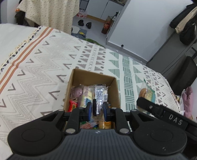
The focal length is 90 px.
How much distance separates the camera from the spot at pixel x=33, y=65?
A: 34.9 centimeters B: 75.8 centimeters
A
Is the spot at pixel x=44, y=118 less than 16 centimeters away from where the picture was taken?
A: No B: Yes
B
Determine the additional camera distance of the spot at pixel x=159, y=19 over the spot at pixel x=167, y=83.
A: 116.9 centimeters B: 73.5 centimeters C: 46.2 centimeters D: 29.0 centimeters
D
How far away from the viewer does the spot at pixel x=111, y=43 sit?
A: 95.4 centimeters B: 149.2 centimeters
B
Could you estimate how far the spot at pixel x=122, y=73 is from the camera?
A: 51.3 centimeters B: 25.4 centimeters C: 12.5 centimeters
A
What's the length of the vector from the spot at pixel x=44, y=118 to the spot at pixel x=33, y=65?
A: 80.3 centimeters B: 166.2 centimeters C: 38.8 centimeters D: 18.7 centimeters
C
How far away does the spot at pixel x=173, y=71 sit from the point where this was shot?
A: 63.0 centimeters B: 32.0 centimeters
A
